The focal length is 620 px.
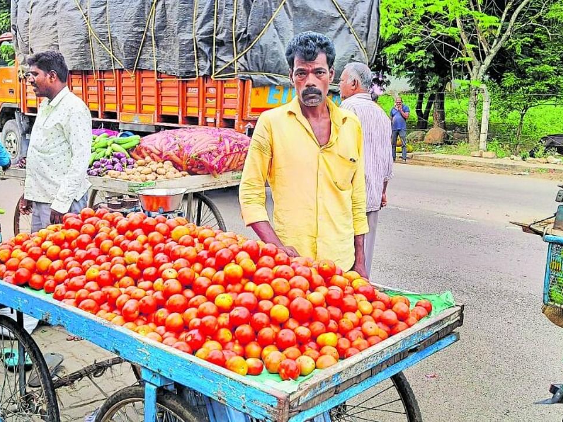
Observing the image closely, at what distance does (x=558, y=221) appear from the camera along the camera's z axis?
2996mm

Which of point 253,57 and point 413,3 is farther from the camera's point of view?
point 413,3

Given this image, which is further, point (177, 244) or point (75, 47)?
point (75, 47)

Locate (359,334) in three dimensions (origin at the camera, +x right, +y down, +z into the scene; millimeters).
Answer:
(299, 475, 2381)

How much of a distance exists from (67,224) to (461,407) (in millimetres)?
2610

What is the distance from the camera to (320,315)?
2380 mm

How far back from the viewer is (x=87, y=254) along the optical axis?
3039 mm

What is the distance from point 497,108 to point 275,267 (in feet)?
55.1

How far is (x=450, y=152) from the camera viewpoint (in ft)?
56.2

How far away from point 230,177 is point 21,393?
156 inches

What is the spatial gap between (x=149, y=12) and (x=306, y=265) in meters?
8.34

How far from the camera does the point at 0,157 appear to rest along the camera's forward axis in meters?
5.75

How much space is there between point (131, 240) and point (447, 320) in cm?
156

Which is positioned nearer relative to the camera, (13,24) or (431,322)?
(431,322)

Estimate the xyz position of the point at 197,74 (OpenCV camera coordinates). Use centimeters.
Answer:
(-129, -210, 945)

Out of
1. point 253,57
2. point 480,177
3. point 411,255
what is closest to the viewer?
point 411,255

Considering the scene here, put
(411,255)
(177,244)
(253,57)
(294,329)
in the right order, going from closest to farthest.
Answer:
(294,329)
(177,244)
(411,255)
(253,57)

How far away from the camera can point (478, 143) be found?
1680 cm

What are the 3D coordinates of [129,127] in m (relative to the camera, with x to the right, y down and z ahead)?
(-2.68, -1.48, 10.87)

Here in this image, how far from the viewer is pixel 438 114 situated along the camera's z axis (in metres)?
19.0

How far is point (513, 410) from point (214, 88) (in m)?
6.83

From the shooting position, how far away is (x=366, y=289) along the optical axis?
2678mm

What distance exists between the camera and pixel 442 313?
2662mm
